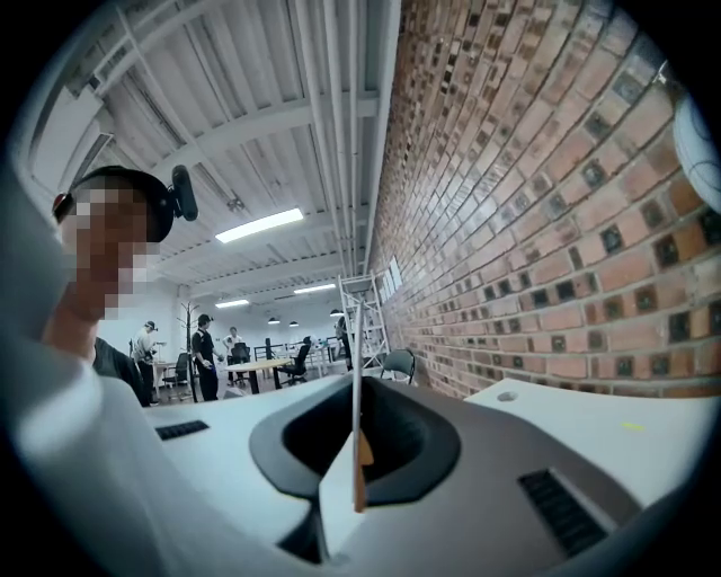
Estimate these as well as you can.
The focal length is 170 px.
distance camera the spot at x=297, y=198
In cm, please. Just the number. 227.5
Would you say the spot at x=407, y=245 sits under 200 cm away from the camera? yes
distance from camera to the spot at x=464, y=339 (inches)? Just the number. 27.0
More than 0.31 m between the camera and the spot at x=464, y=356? yes
